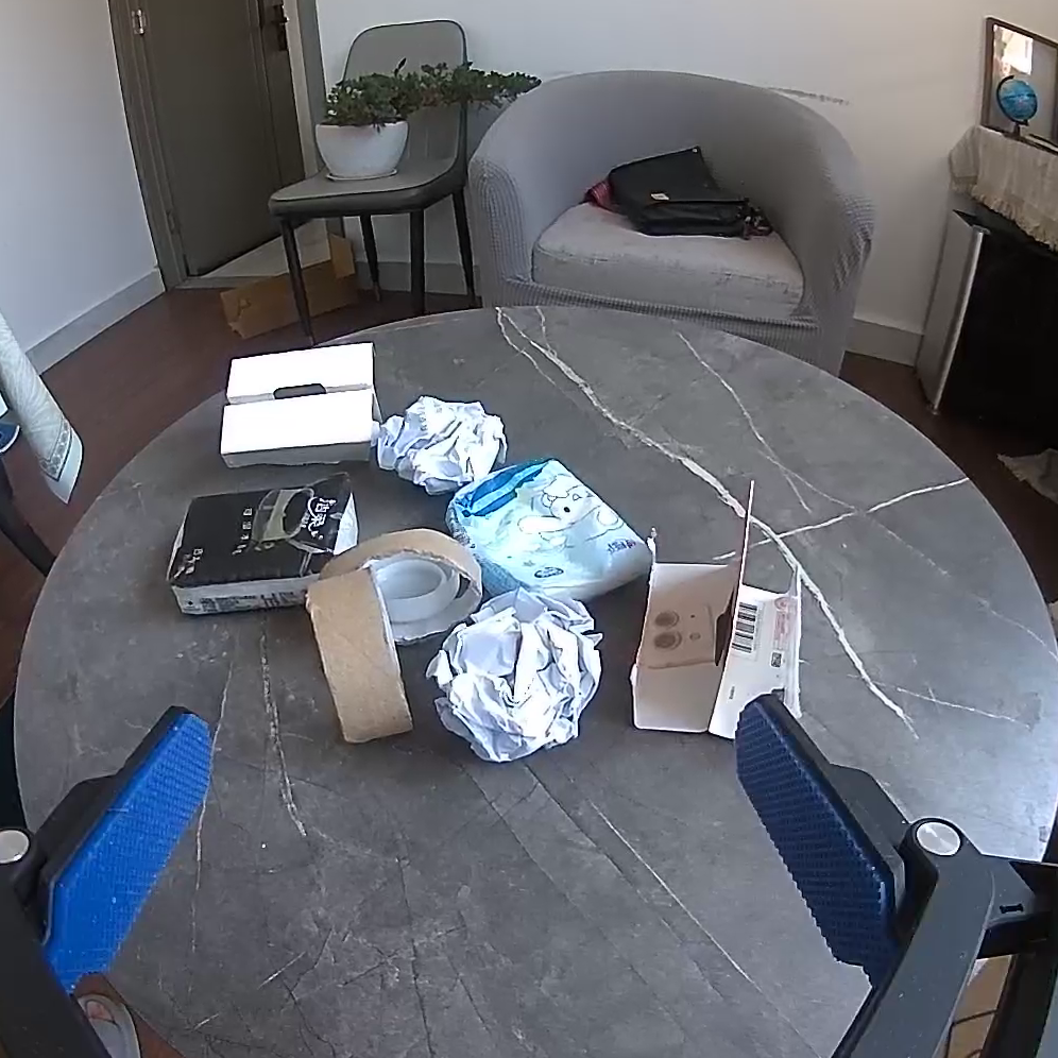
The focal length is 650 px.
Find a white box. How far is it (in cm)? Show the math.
Position in the image: (292, 407)
Edge pixels: (224, 412), (376, 401)
Apparent span = sqrt((376 - 224)^2 + (412 - 401)^2) = 152 px
True span: about 7.6 cm
Distance = focal length * true span / apparent span = 650 * 7.6 / 152 = 32.5 cm
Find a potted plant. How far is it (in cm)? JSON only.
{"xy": [363, 133], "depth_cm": 128.2}
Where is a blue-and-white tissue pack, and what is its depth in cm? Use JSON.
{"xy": [534, 526], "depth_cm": 26.4}
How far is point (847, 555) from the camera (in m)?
0.255
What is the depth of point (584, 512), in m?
0.261
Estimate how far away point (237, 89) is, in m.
2.157
